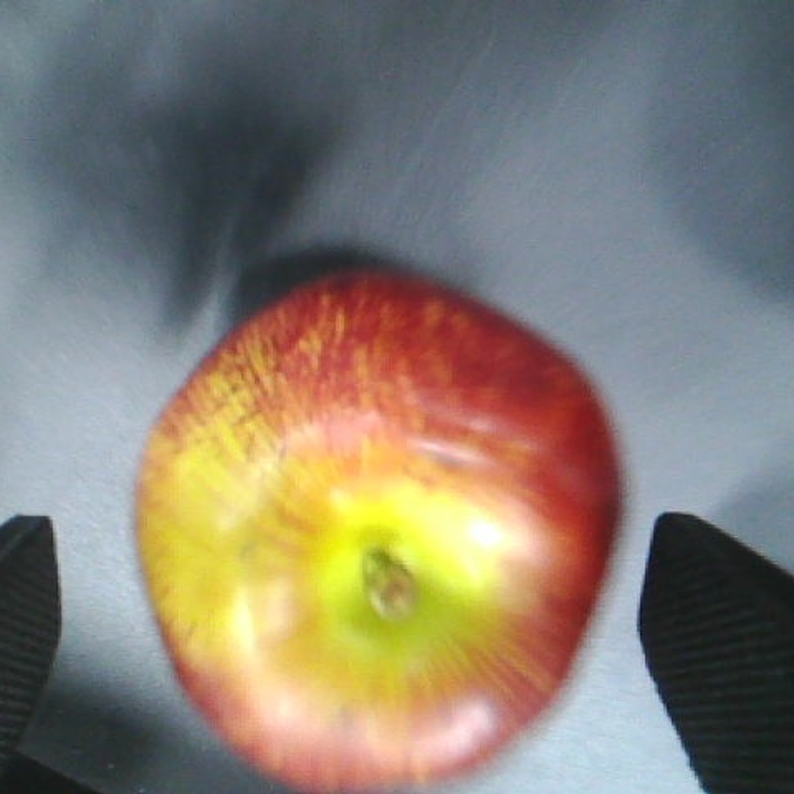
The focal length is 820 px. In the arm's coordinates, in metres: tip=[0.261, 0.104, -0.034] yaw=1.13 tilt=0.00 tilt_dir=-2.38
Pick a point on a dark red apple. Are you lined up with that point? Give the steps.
Dark red apple: pixel (379, 611)
Going straight down, the gripper lands at: (355, 573)
Gap right in the image: about 0.003 m
Gap up in the image: about 0.003 m
Image right, in the arm's axes = (cos(yaw), sin(yaw)) = (cos(1.13), sin(1.13)) = (0.427, 0.904)
Image up, in the arm's axes = (-sin(yaw), cos(yaw)) = (-0.904, 0.427)
Move = gap right * image right + gap up * image up = 0.003 * (0.427, 0.904) + 0.003 * (-0.904, 0.427) = (-0.001, 0.004) m
Goal = tip + move = (0.261, 0.104) + (-0.001, 0.004) = (0.260, 0.108) m
Length of the move = sqrt((-0.001)^2 + 0.004^2) = 0.004 m
Lined up (within 0.02 m)? 0.004 < 0.02, so yes
